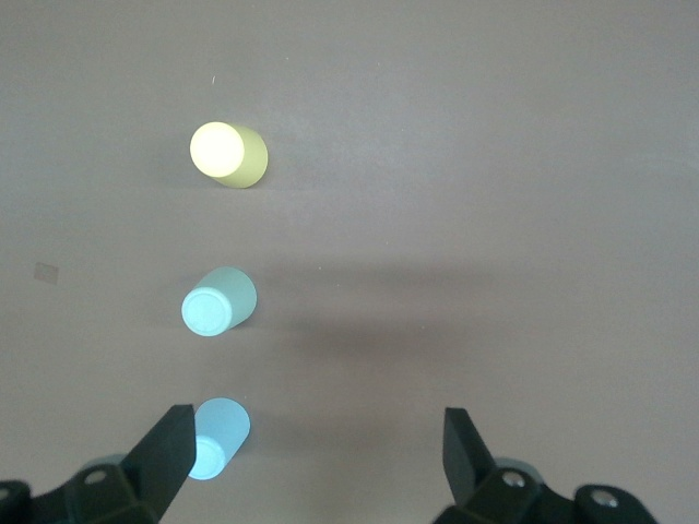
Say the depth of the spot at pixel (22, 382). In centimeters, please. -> 56.4 cm.
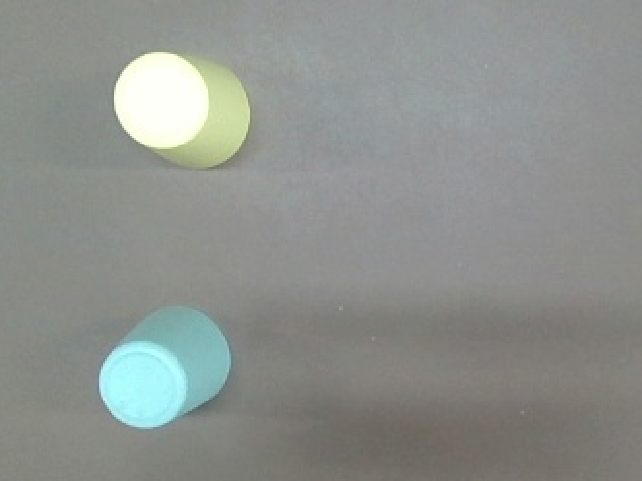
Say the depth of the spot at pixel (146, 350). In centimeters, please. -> 47.3 cm.
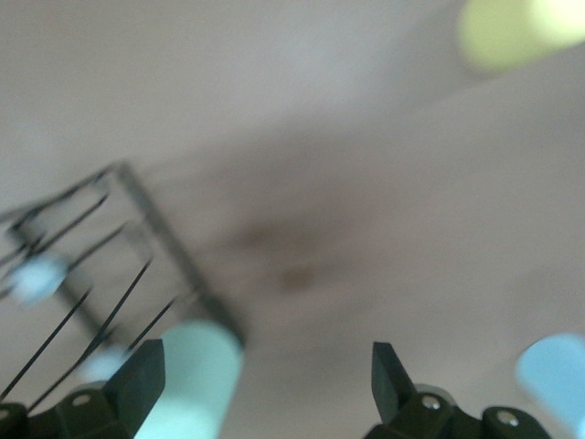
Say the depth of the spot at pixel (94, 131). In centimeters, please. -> 31.7 cm.
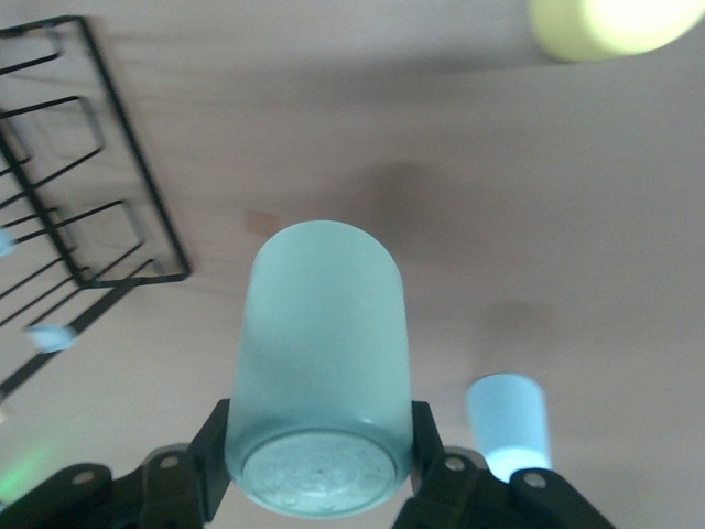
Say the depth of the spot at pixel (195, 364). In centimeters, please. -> 48.4 cm.
